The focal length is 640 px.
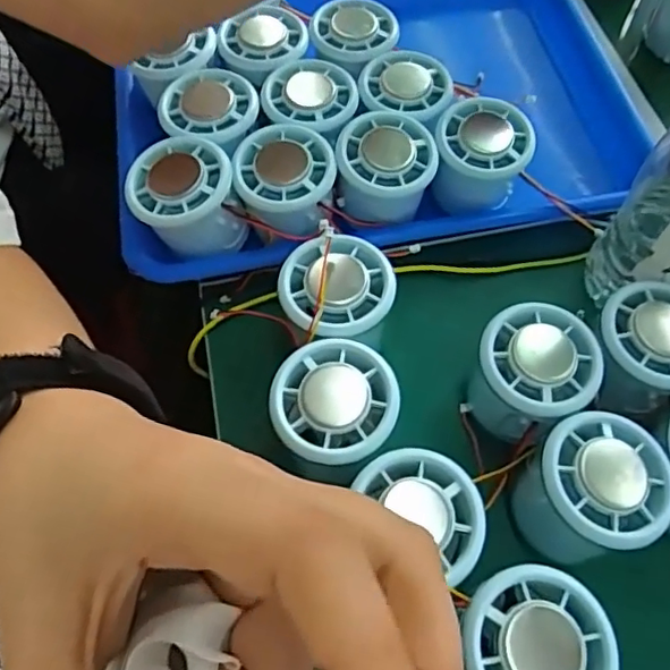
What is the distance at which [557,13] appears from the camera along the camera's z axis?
457 mm

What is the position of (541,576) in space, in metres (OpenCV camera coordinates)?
(0.082, 0.095, 0.257)

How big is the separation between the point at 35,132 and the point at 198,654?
2.023 feet

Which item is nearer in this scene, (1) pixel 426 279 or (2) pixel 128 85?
(1) pixel 426 279

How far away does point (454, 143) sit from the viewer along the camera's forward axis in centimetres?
35.3

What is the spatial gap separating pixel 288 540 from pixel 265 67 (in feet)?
1.086

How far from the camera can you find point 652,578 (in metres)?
0.319

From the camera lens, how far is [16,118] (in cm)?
62.1

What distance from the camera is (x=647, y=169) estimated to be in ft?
1.052

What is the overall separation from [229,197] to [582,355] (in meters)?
0.201

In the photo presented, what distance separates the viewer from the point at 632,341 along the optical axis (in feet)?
0.988

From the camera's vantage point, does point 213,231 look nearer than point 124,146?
Yes

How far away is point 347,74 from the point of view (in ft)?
1.222

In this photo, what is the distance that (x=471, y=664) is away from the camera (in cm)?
24.6

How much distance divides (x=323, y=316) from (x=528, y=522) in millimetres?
142

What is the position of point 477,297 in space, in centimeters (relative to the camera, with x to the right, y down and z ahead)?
(8.4, -2.2, 36.6)

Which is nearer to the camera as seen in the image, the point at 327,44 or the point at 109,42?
the point at 109,42

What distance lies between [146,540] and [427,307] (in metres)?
0.249

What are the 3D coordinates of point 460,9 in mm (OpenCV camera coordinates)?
(103, -266, 496)

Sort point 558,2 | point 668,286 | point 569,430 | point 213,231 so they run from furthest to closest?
point 558,2, point 213,231, point 668,286, point 569,430

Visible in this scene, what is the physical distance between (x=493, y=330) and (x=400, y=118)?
0.139m

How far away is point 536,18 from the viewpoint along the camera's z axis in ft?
1.564

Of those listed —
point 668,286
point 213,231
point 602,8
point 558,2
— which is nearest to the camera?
point 668,286
